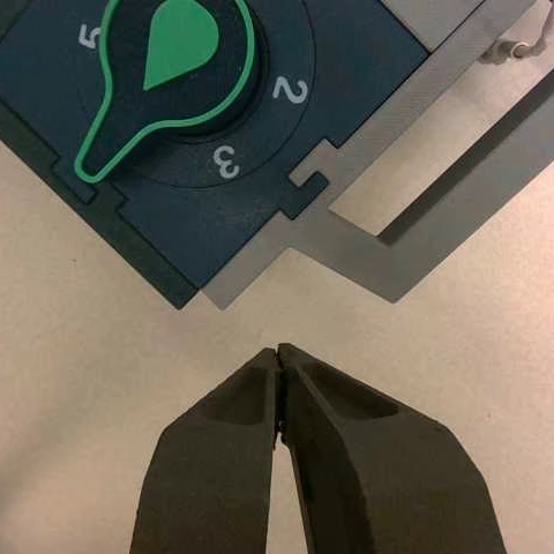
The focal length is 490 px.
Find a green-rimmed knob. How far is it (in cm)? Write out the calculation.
Pixel: (180, 52)
Endpoints: (105, 91), (249, 91)
Apparent size = 249 - 105 = 144 px
Physical size: about 3.8 cm
Distance = focal length * physical size / apparent size = 490 * 3.8 / 144 = 12.9 cm
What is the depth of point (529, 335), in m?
0.237
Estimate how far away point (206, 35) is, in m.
0.124
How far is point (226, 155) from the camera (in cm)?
14.9
